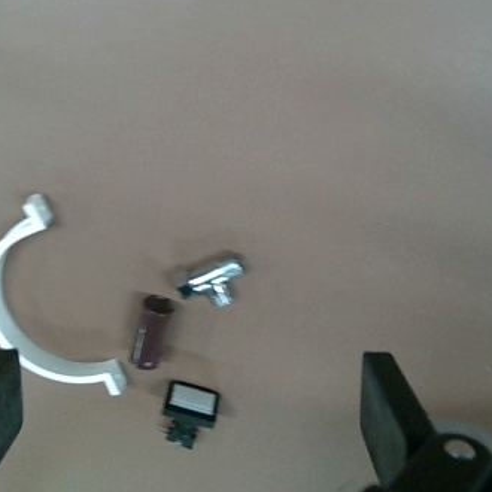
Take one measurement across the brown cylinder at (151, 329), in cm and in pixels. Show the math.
Real span: about 6.6 cm
Endpoints: (144, 368), (159, 295)
Apparent span = sqrt((159 - 144)^2 + (368 - 295)^2) = 75 px
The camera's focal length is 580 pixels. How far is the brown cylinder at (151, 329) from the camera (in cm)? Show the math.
Depth = focal length * real span / apparent span = 580 * 6.6 / 75 = 51.0 cm
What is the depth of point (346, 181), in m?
0.487
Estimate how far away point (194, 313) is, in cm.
53.1
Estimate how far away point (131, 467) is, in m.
0.583
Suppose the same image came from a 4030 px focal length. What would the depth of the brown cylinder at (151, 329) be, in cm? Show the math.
Depth = focal length * real span / apparent span = 4030 * 6.6 / 75 = 354.6 cm
